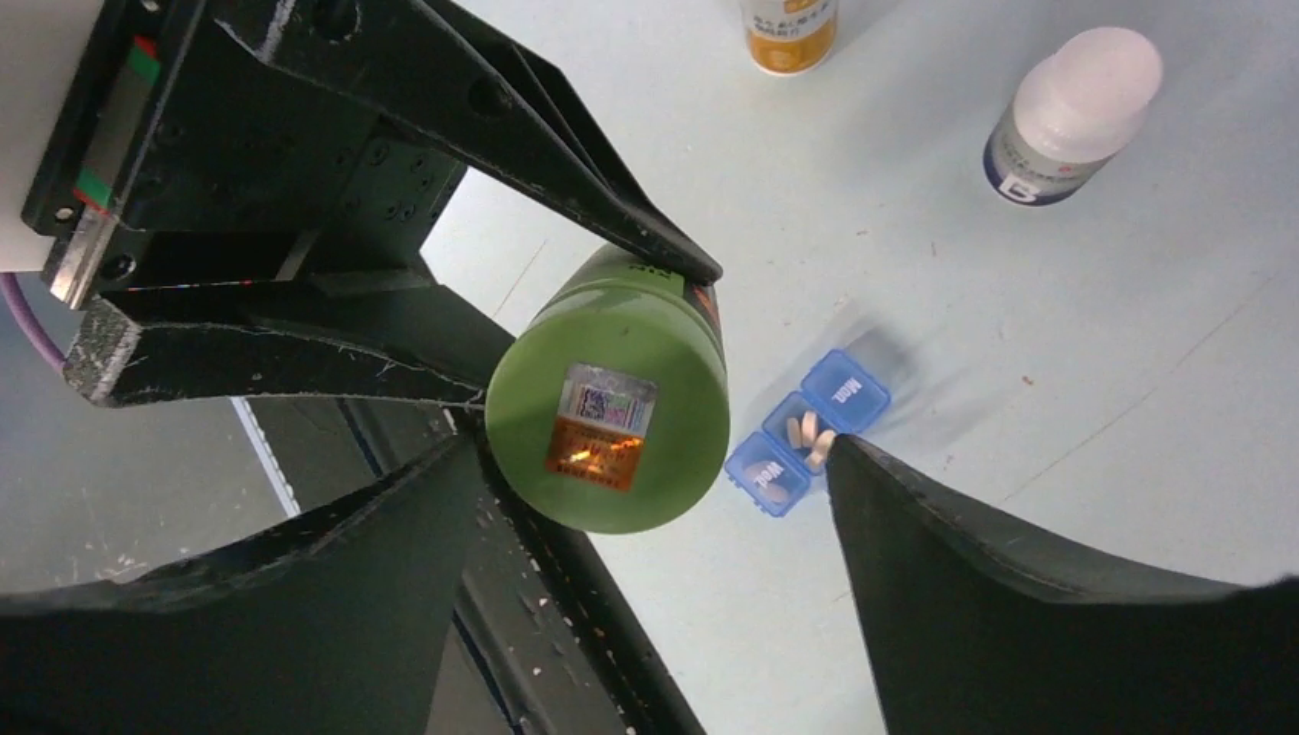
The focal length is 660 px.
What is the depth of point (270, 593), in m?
0.069
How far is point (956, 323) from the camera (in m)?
0.338
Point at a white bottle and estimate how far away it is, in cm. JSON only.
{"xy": [1076, 114], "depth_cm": 25.7}
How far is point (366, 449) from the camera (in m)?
0.410
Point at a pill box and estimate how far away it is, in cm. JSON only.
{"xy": [765, 467], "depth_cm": 33.2}
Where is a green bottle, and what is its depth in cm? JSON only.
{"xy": [607, 391], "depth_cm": 12.9}
